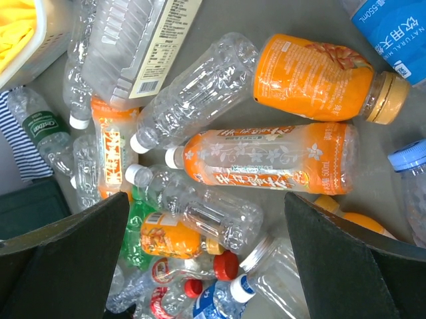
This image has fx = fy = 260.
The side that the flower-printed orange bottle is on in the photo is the right.
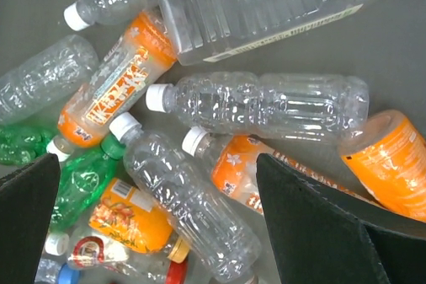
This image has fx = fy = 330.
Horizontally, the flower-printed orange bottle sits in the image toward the left.
